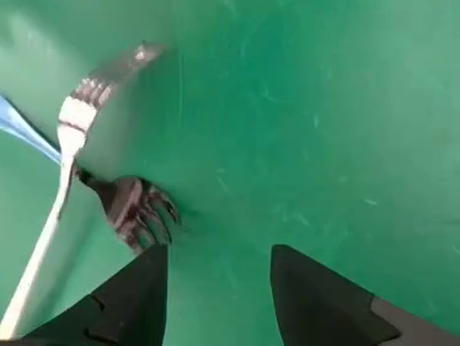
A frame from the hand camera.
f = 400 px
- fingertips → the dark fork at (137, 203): 6 centimeters
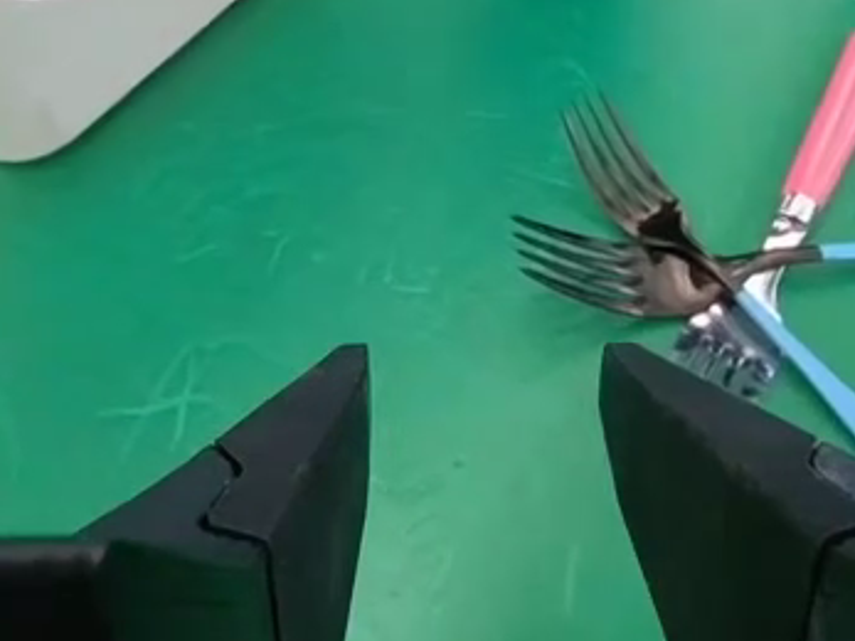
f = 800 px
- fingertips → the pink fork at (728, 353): 14 centimeters
